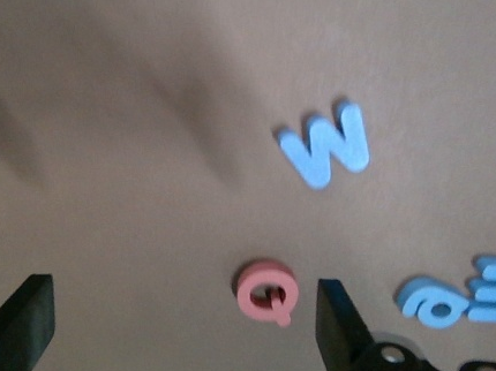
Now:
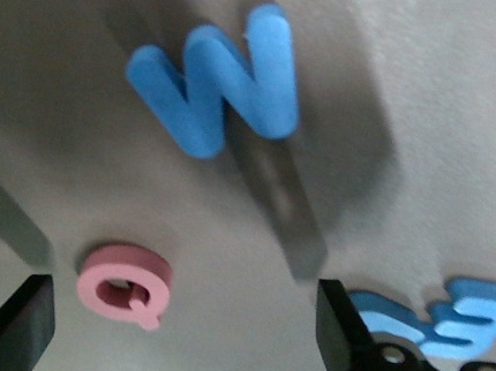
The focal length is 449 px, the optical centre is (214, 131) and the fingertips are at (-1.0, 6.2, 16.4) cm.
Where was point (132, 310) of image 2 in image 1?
[272, 310]
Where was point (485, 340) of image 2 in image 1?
out of view
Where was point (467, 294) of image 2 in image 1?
[489, 265]
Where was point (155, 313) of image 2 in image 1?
[288, 311]
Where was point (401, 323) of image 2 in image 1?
[451, 295]
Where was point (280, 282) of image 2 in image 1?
[367, 275]
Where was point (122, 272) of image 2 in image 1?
[270, 275]
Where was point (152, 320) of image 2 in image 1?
[286, 317]
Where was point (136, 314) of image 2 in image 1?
[275, 313]
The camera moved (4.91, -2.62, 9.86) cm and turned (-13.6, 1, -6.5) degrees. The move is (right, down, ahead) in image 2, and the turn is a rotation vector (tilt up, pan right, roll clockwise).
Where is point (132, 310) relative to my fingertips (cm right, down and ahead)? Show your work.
Same point in image 1: (272, 310)
Lens distortion: small
With the camera's turn undone = (272, 310) rotated by (13.6, -1, 6.5) degrees = (247, 200)
Disparity in x = 247 - 132 = 115 px
Pixels from centre = 247 - 214 = 33 px
Depth = (focal length · move right - pixels from centre · move ahead) / disparity = (449 · 4.91 - 33 · 9.86) / 115 = (2204.59 - 325.38) / 115 = 1879.21 / 115 = 16.3 cm
Right of the camera = (x - centre x) · depth / focal length = (132 - 214) · 16.3 / 449 = -3.0 cm
Down from the camera = (y - centre y) · depth / focal length = (310 - 131) · 16.3 / 449 = 6.5 cm
From the fingertips = (right, down, depth) - fingertips = (-3.0, 6.5, 16.3) - (-1.0, 6.2, 16.4) = (-2.0, 0.3, -0.1) cm
Is that point where the fingertips would close? yes
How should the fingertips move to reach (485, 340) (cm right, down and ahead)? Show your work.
Same point in image 1: out of view, so can't triangulate
Estimated depth ≈ 16.0 cm
Right of the camera ≈ 9.8 cm
Down from the camera ≈ 7.6 cm
From the fingertips = (right, down, depth) - fingertips = (9.8, 7.6, 16.0) - (-1.0, 6.2, 16.4) = (10.8, 1.4, -0.4) cm
Is that point where the fingertips would close? no
